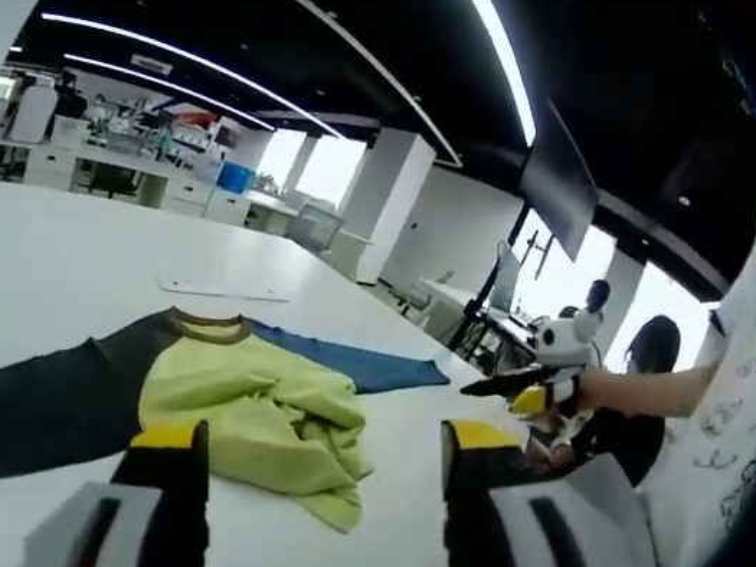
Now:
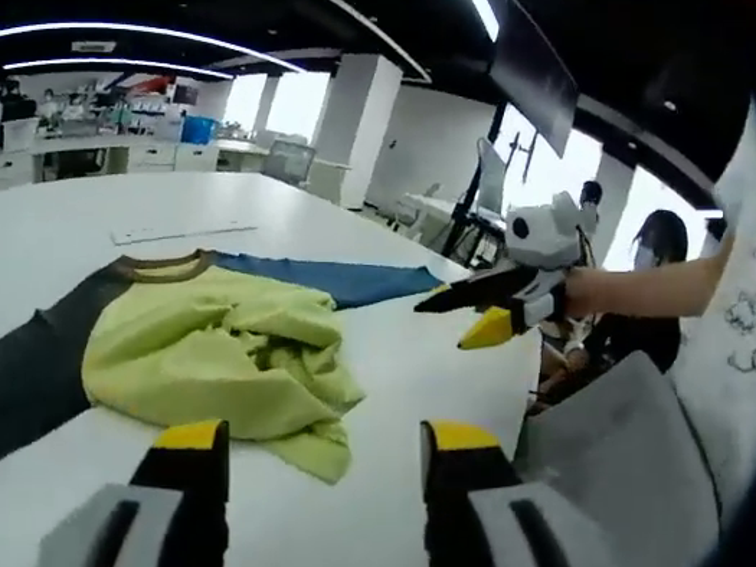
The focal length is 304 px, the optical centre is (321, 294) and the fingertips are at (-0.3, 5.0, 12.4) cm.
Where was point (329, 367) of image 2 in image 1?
[350, 444]
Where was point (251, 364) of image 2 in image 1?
[292, 433]
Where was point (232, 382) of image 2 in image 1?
[275, 445]
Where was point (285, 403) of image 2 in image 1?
[316, 468]
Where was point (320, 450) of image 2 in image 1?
[337, 507]
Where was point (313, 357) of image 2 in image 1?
[340, 435]
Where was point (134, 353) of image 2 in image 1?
[190, 405]
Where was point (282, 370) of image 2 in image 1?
[317, 442]
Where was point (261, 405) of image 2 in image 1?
[297, 467]
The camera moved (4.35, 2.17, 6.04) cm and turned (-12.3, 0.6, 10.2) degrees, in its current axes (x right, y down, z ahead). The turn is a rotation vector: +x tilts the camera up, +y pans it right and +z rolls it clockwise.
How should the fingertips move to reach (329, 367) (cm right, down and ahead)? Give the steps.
In image 1: (350, 444)
Lens distortion: too large to triangulate
Depth: about 26.1 cm
Right of the camera = (x - centre x) * depth / focal length = (329 - 321) * 26.1 / 304 = 0.7 cm
Down from the camera = (y - centre y) * depth / focal length = (367 - 294) * 26.1 / 304 = 6.3 cm
From the fingertips = (right, down, depth) - fingertips = (0.7, 6.3, 26.1) - (-0.3, 5.0, 12.4) = (1.0, 1.3, 13.7) cm
Would closing now pinch that exact spot? no
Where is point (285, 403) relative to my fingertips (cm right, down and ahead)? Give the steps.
In image 1: (316, 468)
Lens distortion: too large to triangulate
Depth: about 20.8 cm
Right of the camera: about -2.6 cm
Down from the camera: about 7.9 cm
From the fingertips = (right, down, depth) - fingertips = (-2.6, 7.9, 20.8) - (-0.3, 5.0, 12.4) = (-2.3, 2.9, 8.4) cm
Would closing now pinch that exact spot? no
